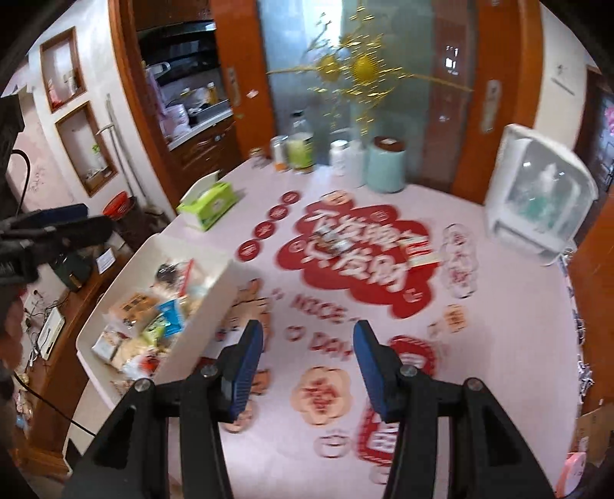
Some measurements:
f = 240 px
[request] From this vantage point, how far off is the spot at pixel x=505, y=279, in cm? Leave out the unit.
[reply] 38.5
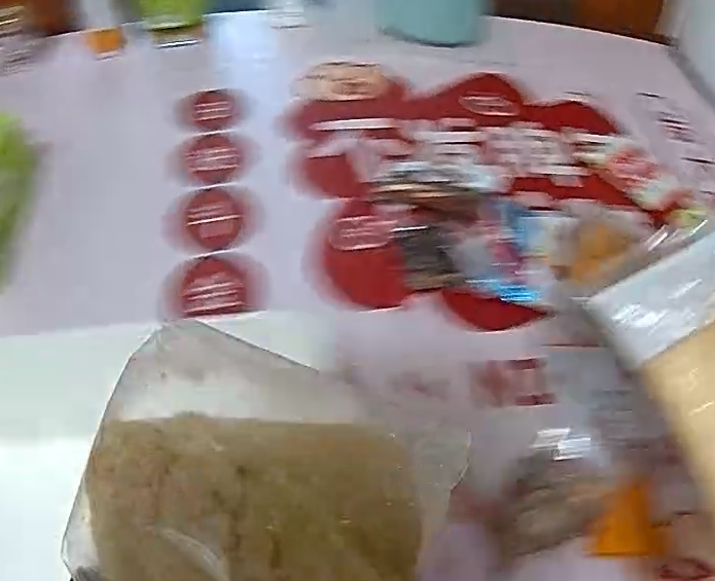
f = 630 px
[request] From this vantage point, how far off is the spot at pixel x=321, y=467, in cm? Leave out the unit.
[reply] 9.5
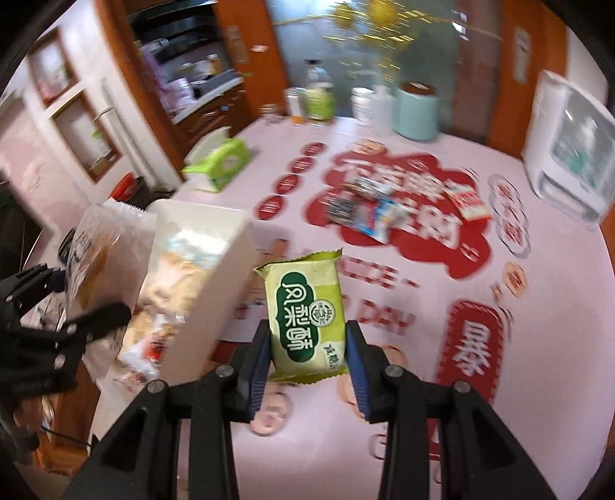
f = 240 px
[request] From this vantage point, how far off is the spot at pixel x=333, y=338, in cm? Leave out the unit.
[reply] 10.8
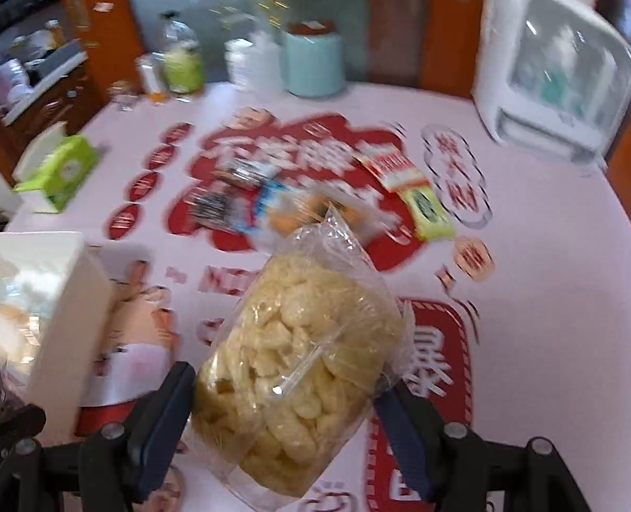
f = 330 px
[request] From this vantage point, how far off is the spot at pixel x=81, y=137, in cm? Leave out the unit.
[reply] 40.5
